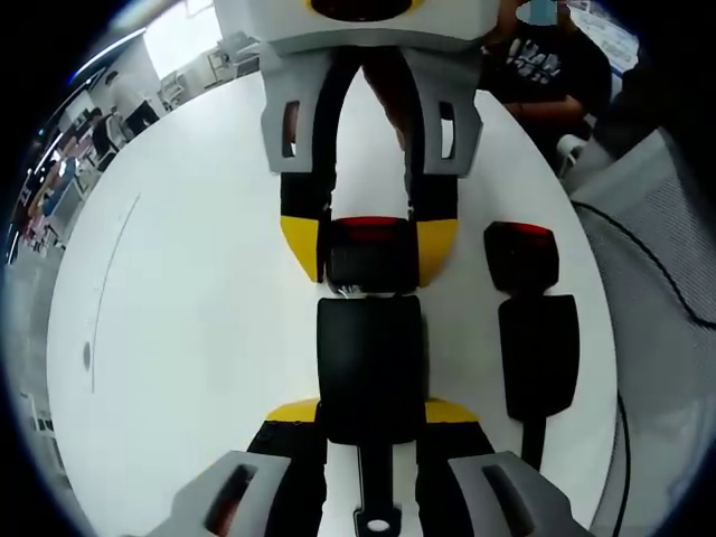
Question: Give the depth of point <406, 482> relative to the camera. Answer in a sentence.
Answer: The scene depth at point <406, 482> is 106 mm.

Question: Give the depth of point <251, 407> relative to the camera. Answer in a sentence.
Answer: The scene depth at point <251, 407> is 125 mm.

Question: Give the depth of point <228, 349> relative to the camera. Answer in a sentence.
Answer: The scene depth at point <228, 349> is 138 mm.

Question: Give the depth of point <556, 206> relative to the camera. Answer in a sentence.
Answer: The scene depth at point <556, 206> is 175 mm.

